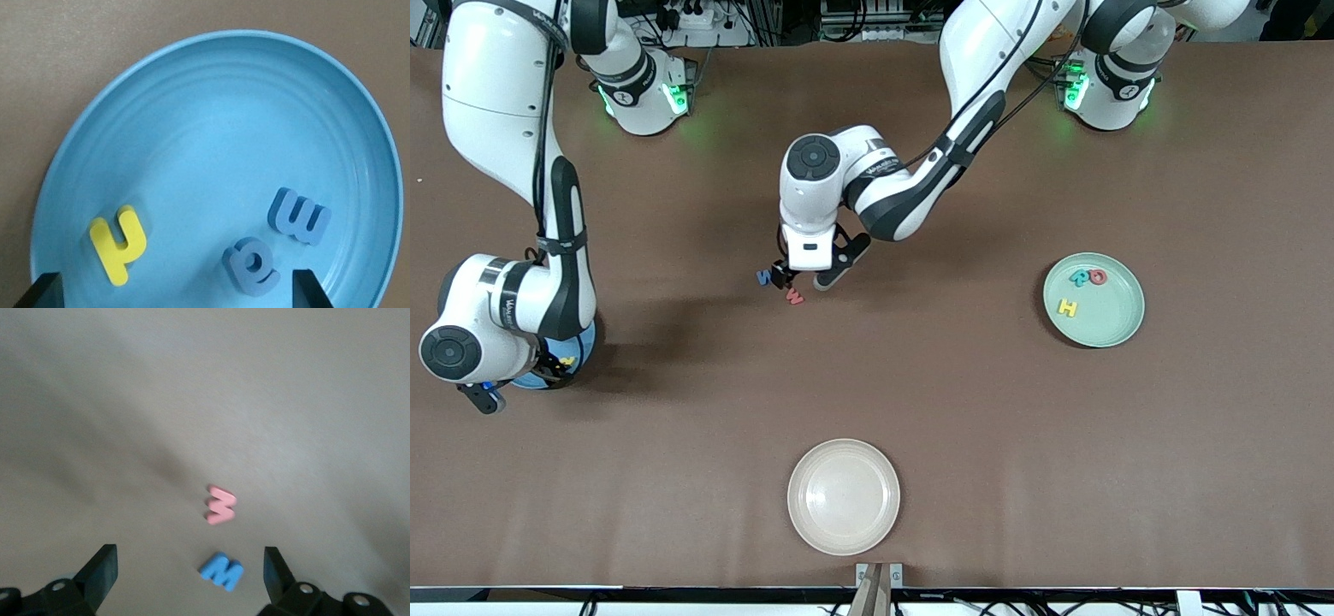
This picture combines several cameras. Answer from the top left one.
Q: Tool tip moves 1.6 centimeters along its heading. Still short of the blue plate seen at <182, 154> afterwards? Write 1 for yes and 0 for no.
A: 1
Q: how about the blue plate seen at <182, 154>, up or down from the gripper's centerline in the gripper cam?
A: up
